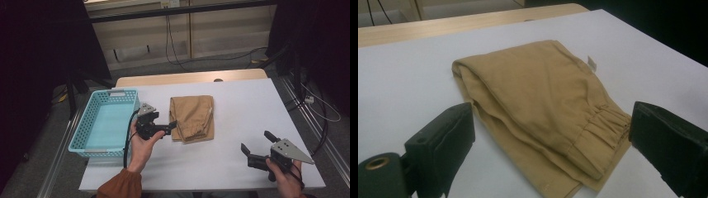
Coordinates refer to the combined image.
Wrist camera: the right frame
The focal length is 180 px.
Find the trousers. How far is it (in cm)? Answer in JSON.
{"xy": [540, 95], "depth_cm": 21.4}
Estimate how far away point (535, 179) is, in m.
0.175
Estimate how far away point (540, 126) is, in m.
0.192
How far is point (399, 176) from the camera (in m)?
0.051
